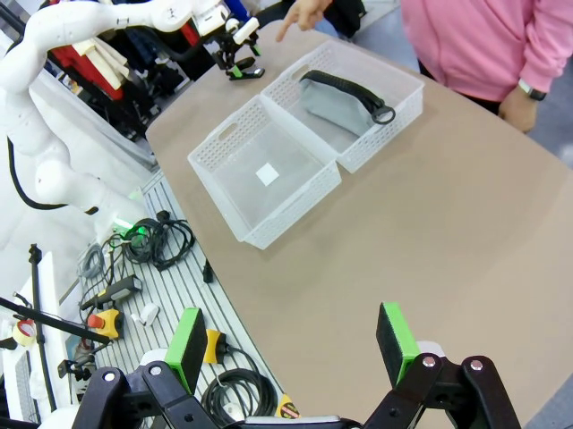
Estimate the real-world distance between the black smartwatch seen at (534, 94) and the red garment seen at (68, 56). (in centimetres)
236.1 cm
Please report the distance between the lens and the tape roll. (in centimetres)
87.4 cm
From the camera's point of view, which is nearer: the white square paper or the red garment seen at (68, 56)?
the white square paper
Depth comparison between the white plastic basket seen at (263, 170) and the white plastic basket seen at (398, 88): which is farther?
the white plastic basket seen at (263, 170)
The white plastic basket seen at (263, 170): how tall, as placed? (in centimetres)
7.4 cm
